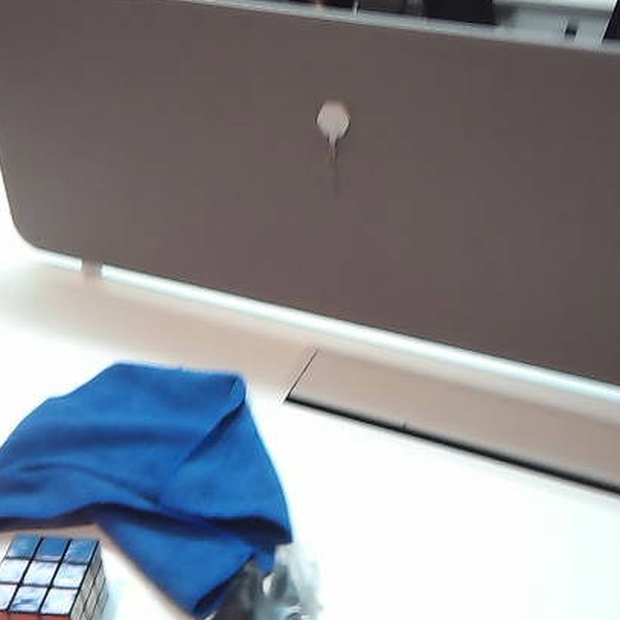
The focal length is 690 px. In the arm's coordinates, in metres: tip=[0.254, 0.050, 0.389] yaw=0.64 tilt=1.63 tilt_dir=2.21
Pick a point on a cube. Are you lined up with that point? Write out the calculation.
Cube: at (44, 600)
Spot straight below the gripper: below the picture
Gap right in the picture ≈ -0.158 m
Gap up in the picture ≈ 0.222 m
Picture right, in the arm's axes = (cos(yaw), sin(yaw)) = (cos(0.64), sin(0.64)) = (0.802, 0.597)
Picture up, in the arm's axes = (-sin(yaw), cos(yaw)) = (-0.597, 0.802)
Move = gap right * picture right + gap up * picture up = -0.158 * (0.802, 0.597) + 0.222 * (-0.597, 0.802) = (-0.259, 0.084) m
Goal = tip + move = (0.254, 0.050) + (-0.259, 0.084) = (-0.005, 0.134) m
Distance to move = sqrt((-0.259)^2 + 0.084^2) = 0.272 m
Lined up (within 0.02 m)? 0.272 >= 0.02, so no
